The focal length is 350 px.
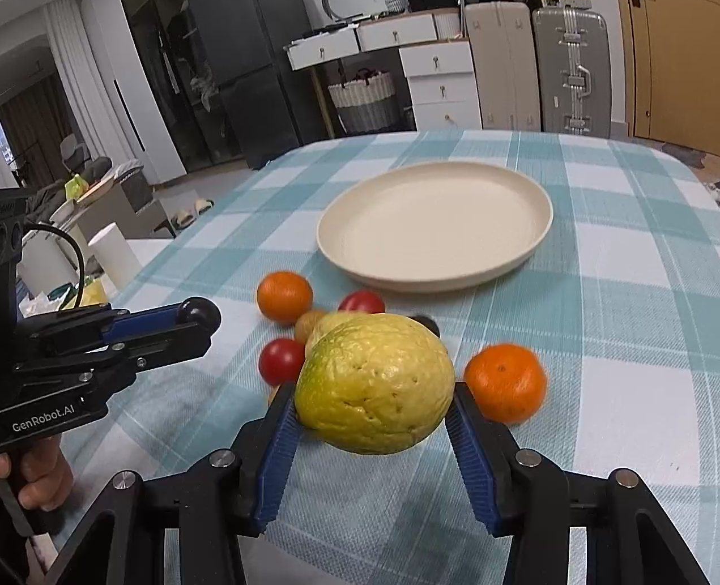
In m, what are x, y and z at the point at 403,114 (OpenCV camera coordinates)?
(0.228, -0.987, 1.730)

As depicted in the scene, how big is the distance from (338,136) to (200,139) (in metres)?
1.21

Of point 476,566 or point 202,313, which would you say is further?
point 202,313

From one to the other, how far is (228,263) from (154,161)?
324.8 cm

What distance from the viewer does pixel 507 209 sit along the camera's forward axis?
0.932 feet

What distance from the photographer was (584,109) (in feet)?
3.81

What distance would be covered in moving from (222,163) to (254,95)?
2.627 ft

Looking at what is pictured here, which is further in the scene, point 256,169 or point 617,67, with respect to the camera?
point 256,169

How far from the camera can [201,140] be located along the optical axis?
238.1 centimetres

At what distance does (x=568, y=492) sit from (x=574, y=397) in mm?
113

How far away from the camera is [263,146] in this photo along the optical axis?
209.5 cm

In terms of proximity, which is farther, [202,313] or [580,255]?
[580,255]

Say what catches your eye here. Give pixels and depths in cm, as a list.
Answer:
- big yellow-green citrus (375, 383): 9.2 cm

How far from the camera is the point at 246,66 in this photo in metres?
1.70

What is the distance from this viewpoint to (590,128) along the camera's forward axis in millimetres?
1206

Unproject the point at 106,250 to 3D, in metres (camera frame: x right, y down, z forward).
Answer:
(-0.498, -0.089, 0.546)

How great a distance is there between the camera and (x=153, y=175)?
112.71 inches

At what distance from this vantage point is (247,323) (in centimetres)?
26.5
